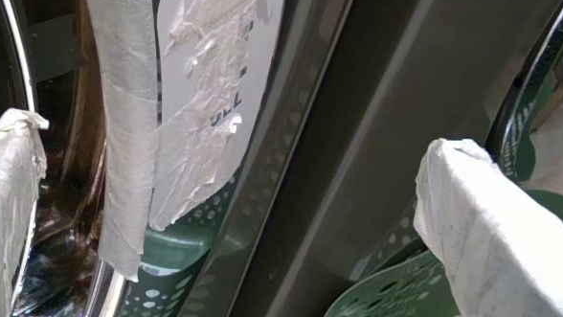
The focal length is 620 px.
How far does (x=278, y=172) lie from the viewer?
1.041ft

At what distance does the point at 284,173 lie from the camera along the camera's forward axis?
0.320 meters

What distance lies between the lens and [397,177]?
0.370 metres

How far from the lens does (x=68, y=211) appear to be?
204 millimetres

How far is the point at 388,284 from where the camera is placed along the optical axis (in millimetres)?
514

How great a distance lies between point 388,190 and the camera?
0.377m

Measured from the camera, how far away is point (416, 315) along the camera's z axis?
2.063 ft

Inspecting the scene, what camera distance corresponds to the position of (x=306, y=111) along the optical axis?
0.956ft
